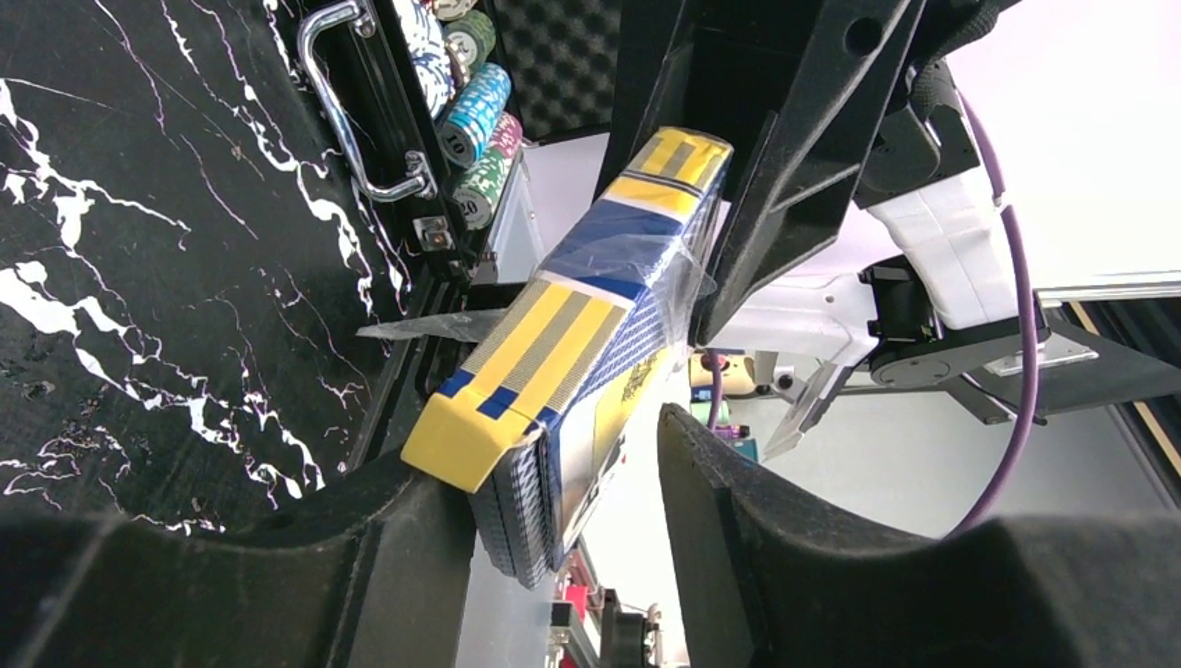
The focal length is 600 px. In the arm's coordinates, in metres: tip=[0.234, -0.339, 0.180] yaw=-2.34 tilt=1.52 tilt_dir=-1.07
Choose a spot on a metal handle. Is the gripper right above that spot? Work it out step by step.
Metal handle: pixel (383, 195)
Going straight down, the gripper lands at: (25, 435)
Offset right in the picture ≈ 0.142 m
Offset up in the picture ≈ 0.182 m
Picture right, in the arm's axes = (cos(yaw), sin(yaw)) = (cos(-2.34), sin(-2.34)) = (-0.696, -0.718)
Picture up, in the arm's axes = (-sin(yaw), cos(yaw)) = (0.718, -0.696)
Move = offset right · picture right + offset up · picture up = 0.142 · (-0.696, -0.718) + 0.182 · (0.718, -0.696) = (0.032, -0.229) m
Target = tip + move = (0.234, -0.339) + (0.032, -0.229) = (0.266, -0.568) m
Distance to move = √(0.032² + (-0.229)²) = 0.231 m
Lined up (within 0.02 m)? 0.231 ≥ 0.02, so no
